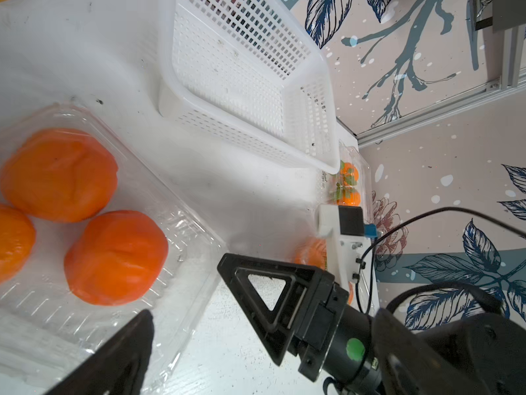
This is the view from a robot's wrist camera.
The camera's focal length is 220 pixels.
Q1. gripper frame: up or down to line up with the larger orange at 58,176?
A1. Up.

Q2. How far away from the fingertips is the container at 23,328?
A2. About 21.6 cm.

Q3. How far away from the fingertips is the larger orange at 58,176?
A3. About 17.5 cm.

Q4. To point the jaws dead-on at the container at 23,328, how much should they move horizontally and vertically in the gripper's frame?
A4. Left by 19.2 cm, then down by 8.3 cm.

